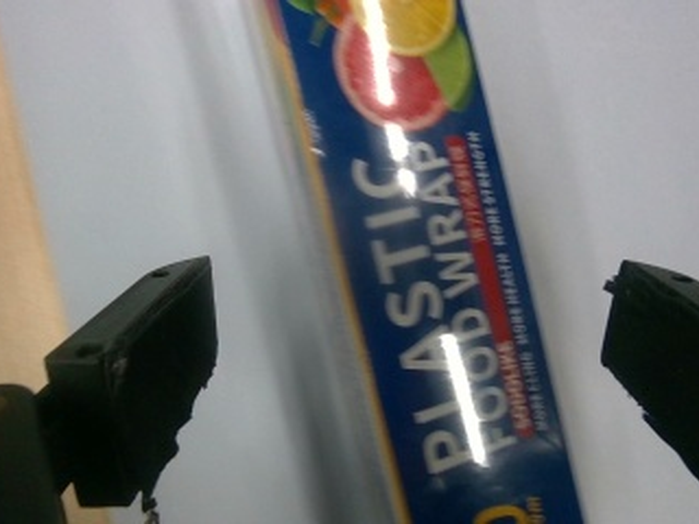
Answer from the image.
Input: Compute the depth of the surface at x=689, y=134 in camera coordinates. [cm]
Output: 20.3 centimeters
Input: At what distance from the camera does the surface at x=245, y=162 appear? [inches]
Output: 6.6 inches
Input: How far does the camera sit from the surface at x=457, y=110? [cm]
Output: 12.4 centimeters
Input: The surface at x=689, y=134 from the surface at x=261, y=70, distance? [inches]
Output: 7.3 inches
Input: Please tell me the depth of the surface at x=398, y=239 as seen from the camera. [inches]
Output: 4.8 inches
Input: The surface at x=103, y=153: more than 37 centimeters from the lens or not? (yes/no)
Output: No
